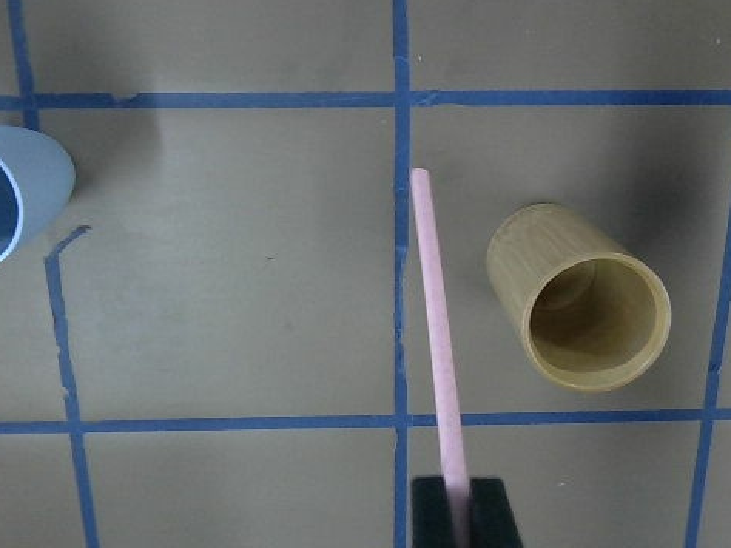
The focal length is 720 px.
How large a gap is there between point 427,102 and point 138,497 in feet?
1.225

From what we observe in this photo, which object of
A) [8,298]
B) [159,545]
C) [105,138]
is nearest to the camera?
[105,138]

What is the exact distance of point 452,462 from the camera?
0.166m

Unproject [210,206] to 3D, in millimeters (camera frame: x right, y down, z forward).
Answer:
(-106, -47, 499)

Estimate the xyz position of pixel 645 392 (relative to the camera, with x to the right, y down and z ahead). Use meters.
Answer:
(0.213, 0.090, 0.536)

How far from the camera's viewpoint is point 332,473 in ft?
1.840

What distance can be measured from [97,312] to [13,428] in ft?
0.387

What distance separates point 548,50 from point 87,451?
44.4 cm

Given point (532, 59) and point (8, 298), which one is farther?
point (8, 298)

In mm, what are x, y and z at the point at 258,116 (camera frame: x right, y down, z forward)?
(-71, -105, 480)

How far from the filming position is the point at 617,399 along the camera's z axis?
0.538 meters

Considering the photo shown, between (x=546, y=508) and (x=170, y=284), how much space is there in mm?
338

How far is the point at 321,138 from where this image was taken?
48.4cm

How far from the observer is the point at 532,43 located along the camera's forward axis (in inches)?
18.20

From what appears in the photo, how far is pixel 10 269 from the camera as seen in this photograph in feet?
1.693

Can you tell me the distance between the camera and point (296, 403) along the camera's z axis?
1.783 feet

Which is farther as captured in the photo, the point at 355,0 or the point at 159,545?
the point at 159,545

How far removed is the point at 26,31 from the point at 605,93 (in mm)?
378

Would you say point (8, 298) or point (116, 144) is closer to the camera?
point (116, 144)

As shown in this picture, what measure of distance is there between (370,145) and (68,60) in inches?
7.96

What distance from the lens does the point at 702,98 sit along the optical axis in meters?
0.470

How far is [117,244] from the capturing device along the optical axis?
0.509m

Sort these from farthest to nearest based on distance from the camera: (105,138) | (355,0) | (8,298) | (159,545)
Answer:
(159,545) → (8,298) → (105,138) → (355,0)
